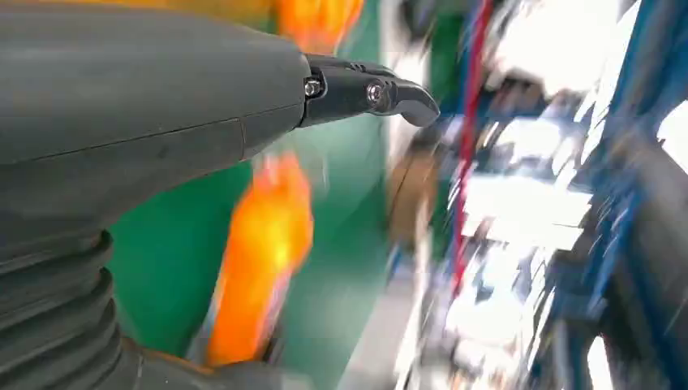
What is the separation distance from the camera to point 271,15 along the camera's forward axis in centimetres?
47.1

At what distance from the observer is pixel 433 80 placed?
2.421 m
